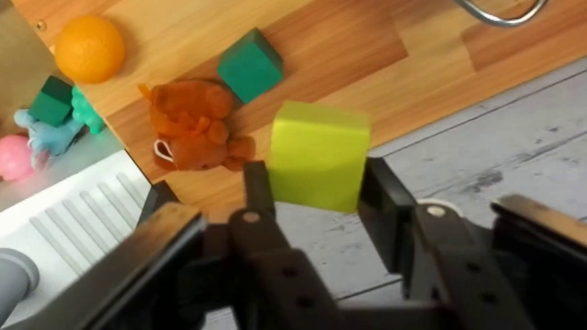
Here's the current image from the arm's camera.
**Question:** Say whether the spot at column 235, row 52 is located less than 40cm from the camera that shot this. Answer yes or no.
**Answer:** yes

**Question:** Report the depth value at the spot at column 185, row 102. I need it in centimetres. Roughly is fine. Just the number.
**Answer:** 30

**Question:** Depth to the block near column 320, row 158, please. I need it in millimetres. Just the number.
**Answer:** 155

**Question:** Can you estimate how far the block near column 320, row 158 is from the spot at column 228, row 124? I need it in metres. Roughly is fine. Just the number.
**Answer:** 0.18

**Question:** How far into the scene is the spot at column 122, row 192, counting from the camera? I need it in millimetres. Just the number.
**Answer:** 363

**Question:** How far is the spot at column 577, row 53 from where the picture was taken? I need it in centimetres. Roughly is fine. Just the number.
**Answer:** 30

